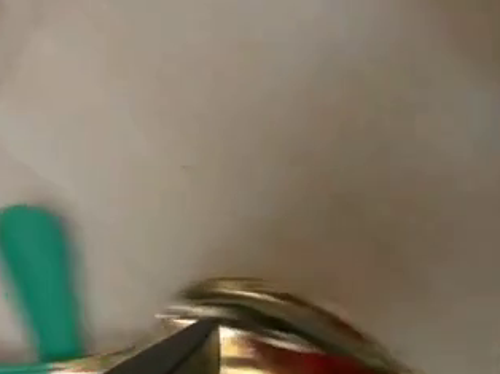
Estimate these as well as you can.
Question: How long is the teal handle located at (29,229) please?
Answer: 4.4 centimetres

